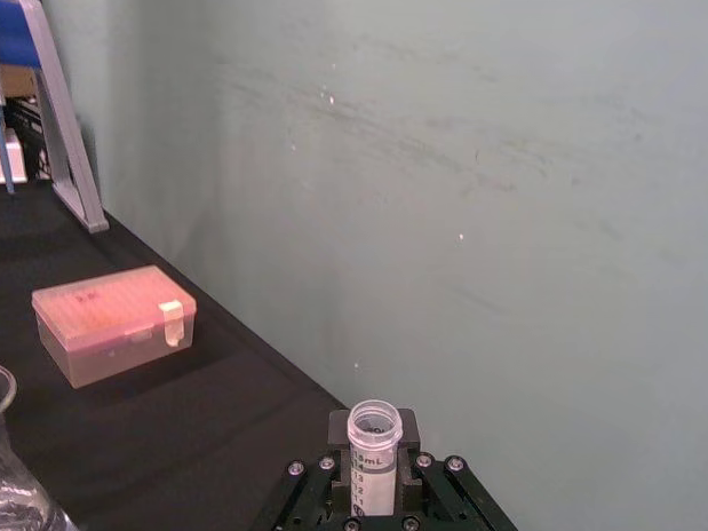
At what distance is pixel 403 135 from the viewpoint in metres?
0.726

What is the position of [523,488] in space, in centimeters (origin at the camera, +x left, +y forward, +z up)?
(-27.8, 73.5, -36.6)

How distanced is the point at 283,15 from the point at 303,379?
0.693 meters

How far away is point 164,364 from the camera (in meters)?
0.431

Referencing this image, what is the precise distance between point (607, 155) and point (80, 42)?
60.36 inches

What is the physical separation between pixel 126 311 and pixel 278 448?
0.181 meters

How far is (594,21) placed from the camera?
520 mm

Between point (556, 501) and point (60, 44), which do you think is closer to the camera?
point (556, 501)

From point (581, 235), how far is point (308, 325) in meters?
0.597

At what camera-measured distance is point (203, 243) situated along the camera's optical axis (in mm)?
1199

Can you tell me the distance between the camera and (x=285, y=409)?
420 mm

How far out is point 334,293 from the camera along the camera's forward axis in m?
0.914

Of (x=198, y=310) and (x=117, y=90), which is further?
(x=117, y=90)

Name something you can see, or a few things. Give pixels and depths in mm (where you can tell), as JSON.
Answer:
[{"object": "test tube", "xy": [373, 452], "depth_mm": 140}, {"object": "blue-and-grey stand", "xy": [45, 118]}]

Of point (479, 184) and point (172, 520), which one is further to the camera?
point (479, 184)

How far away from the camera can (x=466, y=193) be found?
0.678m

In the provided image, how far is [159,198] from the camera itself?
1.298 m

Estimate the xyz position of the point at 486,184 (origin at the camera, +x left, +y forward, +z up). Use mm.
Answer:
(-193, 654, 117)
